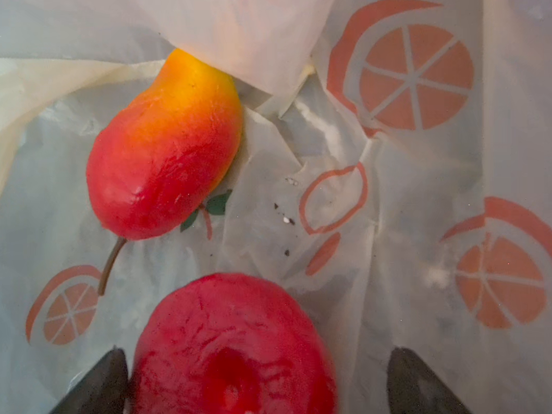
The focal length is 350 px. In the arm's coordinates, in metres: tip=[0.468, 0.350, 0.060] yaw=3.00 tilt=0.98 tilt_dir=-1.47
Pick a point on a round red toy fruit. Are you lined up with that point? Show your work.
Round red toy fruit: pixel (234, 387)
Where the gripper would land if lowered straight down: (257, 363)
Gap right in the picture ≈ -0.002 m
Gap up in the picture ≈ -0.004 m
Picture right, in the arm's axes = (cos(yaw), sin(yaw)) = (cos(3.00), sin(3.00)) = (-0.990, 0.141)
Picture up, in the arm's axes = (-sin(yaw), cos(yaw)) = (-0.141, -0.990)
Move = gap right × picture right + gap up × picture up = -0.002 × (-0.990, 0.141) + (-0.004) × (-0.141, -0.990) = (0.003, 0.004) m
Goal = tip + move = (0.468, 0.350) + (0.003, 0.004) = (0.471, 0.354) m
Distance to move = √(0.003² + 0.004²) = 0.005 m
Lined up (within 0.02 m)? 0.005 < 0.02, so yes
